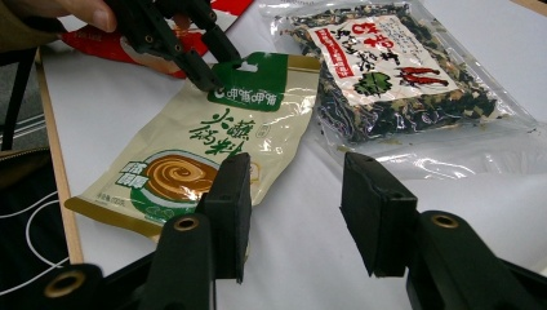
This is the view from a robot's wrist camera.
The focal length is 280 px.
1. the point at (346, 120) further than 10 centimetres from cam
Yes.
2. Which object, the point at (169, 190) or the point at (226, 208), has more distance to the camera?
The point at (169, 190).
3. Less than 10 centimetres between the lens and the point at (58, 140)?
No.
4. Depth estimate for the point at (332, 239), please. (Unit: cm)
Around 18.0 centimetres.
